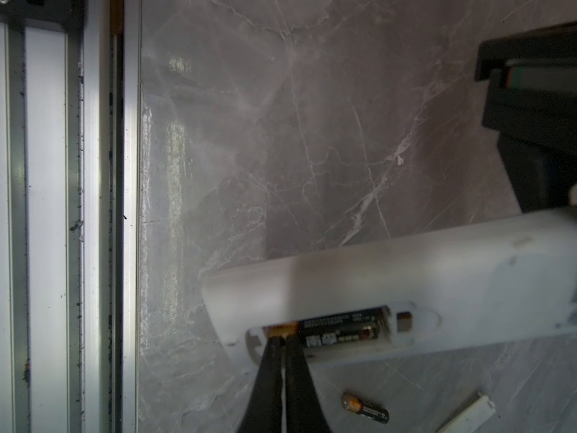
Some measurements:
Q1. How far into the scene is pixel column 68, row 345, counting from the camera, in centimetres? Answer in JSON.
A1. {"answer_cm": 16.1}

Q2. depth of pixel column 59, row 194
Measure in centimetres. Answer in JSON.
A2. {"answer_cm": 15.3}

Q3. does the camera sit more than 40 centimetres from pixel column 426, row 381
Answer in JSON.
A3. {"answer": false}

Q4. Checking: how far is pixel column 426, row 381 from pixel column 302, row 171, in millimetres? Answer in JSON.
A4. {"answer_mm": 215}

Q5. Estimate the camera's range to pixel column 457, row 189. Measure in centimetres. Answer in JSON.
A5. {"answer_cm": 21.9}

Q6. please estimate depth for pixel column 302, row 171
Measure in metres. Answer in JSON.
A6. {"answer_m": 0.184}

